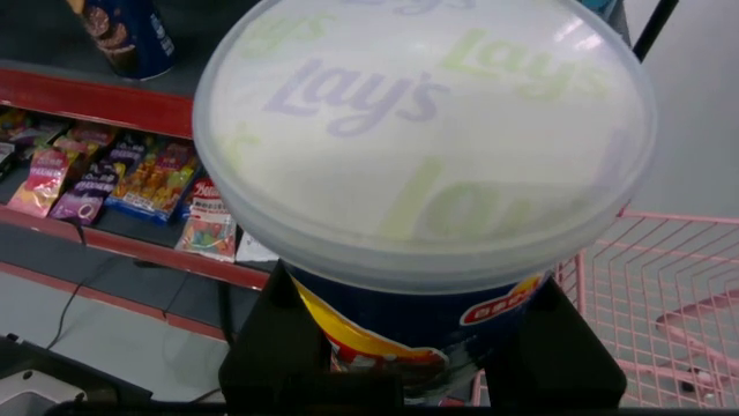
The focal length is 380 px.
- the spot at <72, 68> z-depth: 0.385 m
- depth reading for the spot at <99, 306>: 1.209 m
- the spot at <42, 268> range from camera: 1.222 m
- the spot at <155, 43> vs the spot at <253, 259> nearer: the spot at <155, 43>
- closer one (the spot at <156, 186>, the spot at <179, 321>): the spot at <156, 186>
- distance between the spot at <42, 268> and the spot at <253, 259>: 0.980 m
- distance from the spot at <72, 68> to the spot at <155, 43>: 0.116 m
